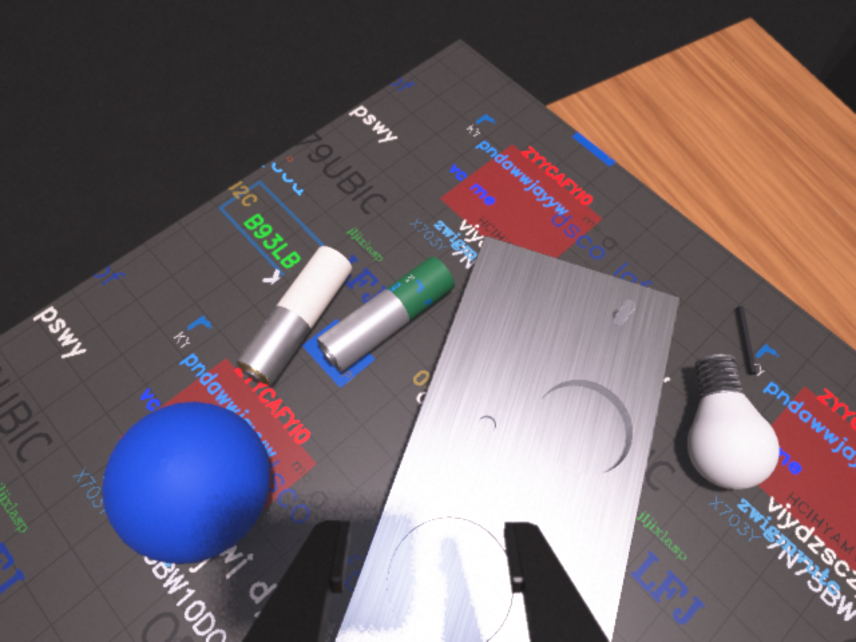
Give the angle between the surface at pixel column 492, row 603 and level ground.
0 deg

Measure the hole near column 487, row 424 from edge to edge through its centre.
0.7 cm

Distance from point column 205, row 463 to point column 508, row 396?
11.2 cm

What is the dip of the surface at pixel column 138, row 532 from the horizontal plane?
52 deg

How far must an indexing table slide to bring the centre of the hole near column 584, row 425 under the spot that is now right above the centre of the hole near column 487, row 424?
3.7 cm

